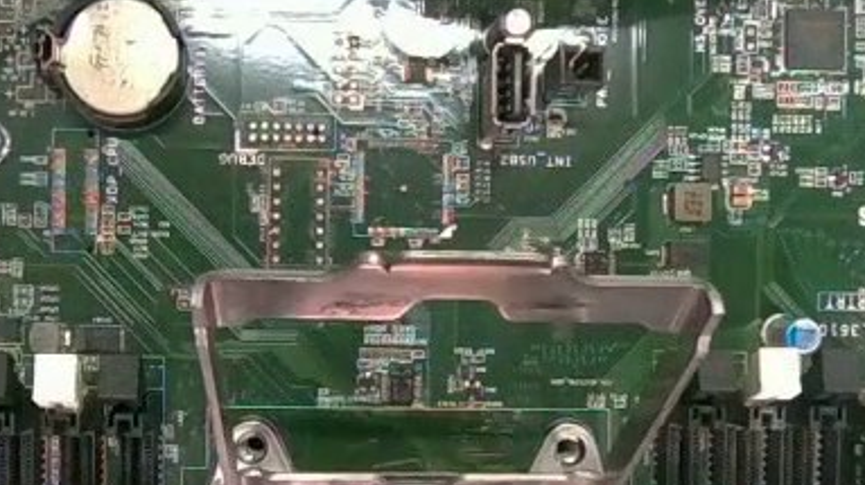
For my lab report, what is the width of the chip located at column 816, row 37 (centimetres)? A rough figure will do. Return JSON.
Answer: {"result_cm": 1}
Let me know the depth of the green board located at column 737, row 150. [centimetres] A rough figure will do. Return JSON.
Answer: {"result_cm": 16}
